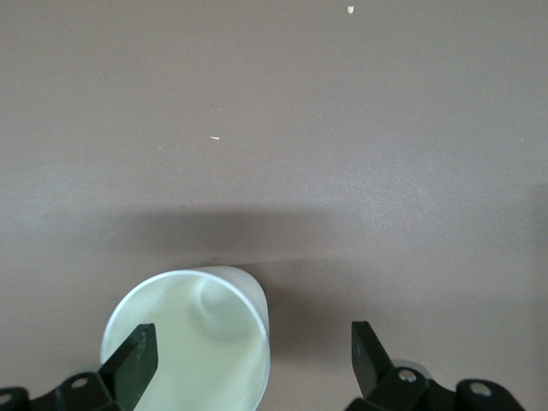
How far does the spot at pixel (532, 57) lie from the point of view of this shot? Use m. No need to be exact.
Approx. 0.21 metres.

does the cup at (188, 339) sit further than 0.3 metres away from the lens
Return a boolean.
False

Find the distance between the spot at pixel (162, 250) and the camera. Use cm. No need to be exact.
Approx. 23 centimetres.

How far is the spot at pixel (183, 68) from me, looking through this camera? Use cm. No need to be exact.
Approx. 23 centimetres.

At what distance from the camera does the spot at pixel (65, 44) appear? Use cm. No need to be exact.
Approx. 24 centimetres.

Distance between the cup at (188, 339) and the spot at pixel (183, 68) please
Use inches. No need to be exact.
Approx. 7 inches.

